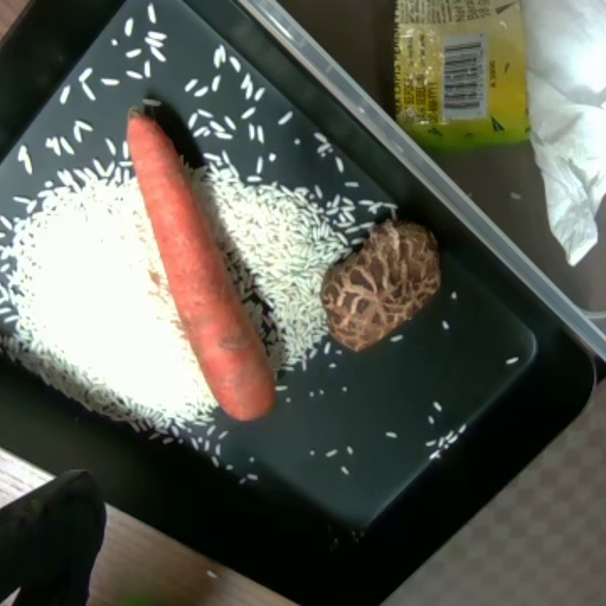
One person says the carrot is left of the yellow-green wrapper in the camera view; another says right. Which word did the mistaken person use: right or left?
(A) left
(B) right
B
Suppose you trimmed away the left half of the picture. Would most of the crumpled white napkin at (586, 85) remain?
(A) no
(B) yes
B
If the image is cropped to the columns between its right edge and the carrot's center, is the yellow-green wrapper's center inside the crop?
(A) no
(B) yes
B
